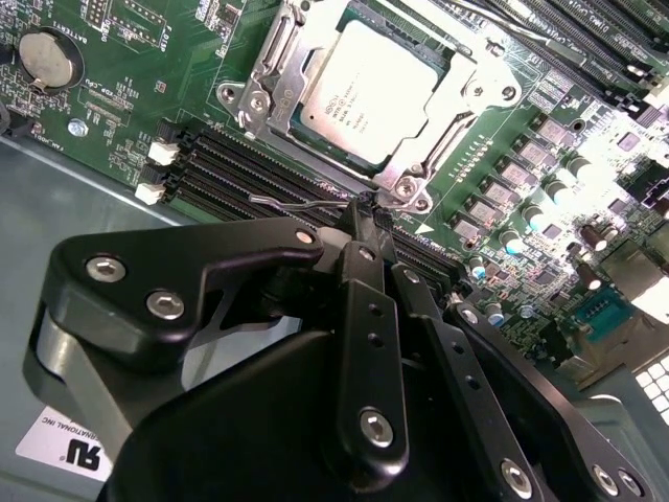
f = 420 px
To fit around the coin battery, the fingers should spread 23 mm.
distance from the coin battery at pixel (48, 58) to the cpu cover at pixel (273, 51) is roughly 87 mm
